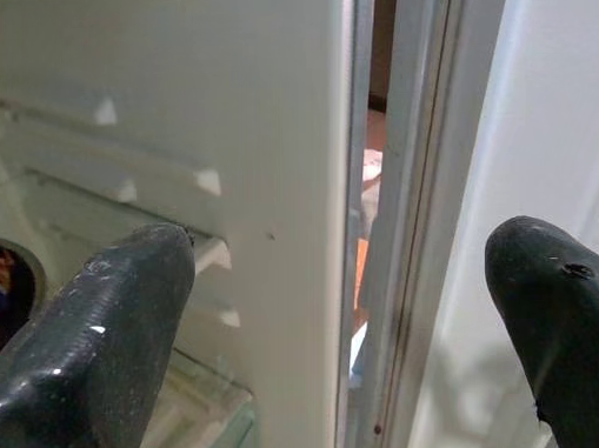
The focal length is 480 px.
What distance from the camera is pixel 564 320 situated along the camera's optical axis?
0.239 feet

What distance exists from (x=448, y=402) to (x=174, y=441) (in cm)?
22.1

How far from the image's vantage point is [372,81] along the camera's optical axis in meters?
0.23

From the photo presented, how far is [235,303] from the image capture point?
1.232ft

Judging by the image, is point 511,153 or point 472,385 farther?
point 472,385

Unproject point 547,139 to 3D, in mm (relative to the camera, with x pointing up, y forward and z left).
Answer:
(36, 198, -106)

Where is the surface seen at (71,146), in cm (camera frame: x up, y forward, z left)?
(5.9, 36.6, 17.4)

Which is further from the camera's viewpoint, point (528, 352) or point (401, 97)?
point (401, 97)

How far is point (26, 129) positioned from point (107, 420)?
0.39m

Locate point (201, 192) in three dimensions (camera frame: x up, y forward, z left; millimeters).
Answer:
(21, 321, 65)

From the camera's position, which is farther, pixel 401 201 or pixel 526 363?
pixel 401 201

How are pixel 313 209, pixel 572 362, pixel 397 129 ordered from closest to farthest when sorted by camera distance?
pixel 572 362
pixel 397 129
pixel 313 209

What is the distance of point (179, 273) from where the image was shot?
0.09 m

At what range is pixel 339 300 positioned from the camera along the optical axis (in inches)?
12.57

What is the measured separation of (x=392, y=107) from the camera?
8.85 inches

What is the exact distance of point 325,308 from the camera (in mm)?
328

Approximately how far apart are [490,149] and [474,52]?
0.160 ft

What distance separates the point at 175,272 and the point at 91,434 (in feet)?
0.11

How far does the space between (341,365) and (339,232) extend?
0.13 meters

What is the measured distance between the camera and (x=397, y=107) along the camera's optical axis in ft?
0.73

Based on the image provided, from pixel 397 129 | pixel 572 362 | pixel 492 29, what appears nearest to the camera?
pixel 572 362

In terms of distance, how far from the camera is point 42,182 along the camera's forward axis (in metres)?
0.42

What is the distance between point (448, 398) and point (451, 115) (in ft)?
0.69
